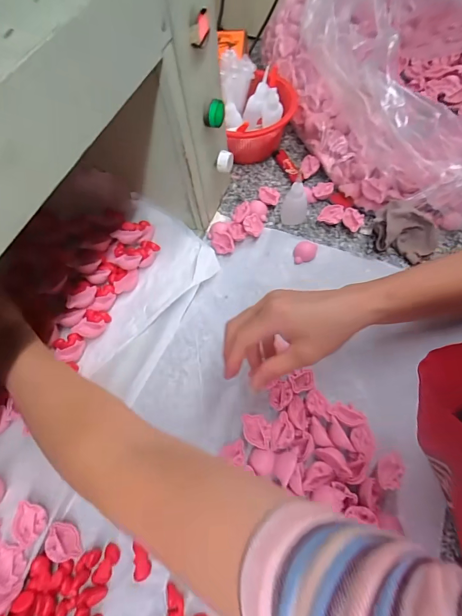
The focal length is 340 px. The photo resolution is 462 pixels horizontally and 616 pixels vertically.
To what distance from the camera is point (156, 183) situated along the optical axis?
0.42 metres

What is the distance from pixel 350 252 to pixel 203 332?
8.84 inches

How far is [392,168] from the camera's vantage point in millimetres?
445

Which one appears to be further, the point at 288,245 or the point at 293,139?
the point at 293,139

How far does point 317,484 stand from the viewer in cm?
32.8

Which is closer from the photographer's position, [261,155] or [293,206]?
[293,206]

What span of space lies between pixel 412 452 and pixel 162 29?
1.453 ft

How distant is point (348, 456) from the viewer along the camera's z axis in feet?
1.11

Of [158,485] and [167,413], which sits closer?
[158,485]

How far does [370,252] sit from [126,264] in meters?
0.32

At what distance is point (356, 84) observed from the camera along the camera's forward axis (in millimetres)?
455

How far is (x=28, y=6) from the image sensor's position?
19.2 centimetres

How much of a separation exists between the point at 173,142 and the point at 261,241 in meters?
0.18

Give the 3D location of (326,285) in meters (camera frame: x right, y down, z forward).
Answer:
(0.124, -0.030, 0.445)

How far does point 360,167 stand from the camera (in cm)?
47.5

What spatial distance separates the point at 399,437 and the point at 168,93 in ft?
1.31

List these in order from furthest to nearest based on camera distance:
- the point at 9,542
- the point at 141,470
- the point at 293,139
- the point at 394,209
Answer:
1. the point at 293,139
2. the point at 394,209
3. the point at 9,542
4. the point at 141,470

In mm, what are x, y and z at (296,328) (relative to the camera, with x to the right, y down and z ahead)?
(53, 17, 281)

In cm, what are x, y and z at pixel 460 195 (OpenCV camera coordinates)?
(29.7, -14.5, 44.4)

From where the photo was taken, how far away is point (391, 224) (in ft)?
1.42

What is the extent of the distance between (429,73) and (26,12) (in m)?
0.64

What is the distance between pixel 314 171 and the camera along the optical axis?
51.6 cm

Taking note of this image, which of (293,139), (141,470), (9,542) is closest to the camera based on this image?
(141,470)
